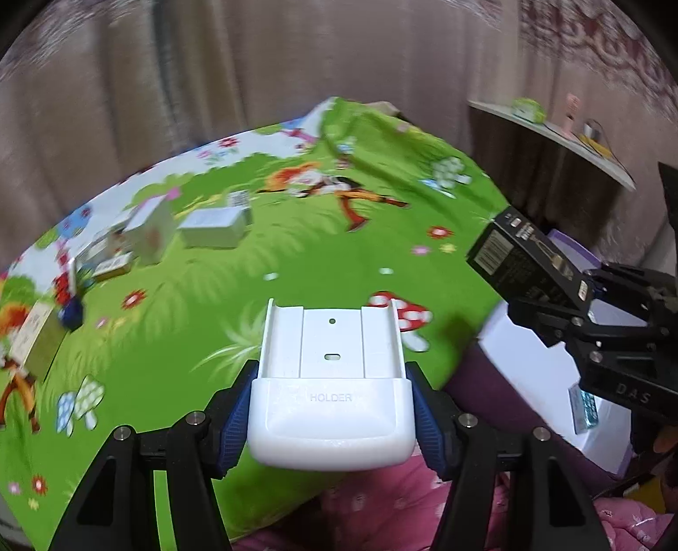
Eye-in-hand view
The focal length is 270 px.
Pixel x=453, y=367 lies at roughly 20.9 centimeters from the camera.
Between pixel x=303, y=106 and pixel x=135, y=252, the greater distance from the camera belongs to pixel x=303, y=106.
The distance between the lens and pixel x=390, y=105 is 42.4 centimeters.
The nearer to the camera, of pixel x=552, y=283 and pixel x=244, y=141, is pixel x=552, y=283.
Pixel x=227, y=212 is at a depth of 31.5 centimeters.
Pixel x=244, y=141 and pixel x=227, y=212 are 34.5 centimeters apart.
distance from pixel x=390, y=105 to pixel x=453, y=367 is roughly 44.7 centimeters
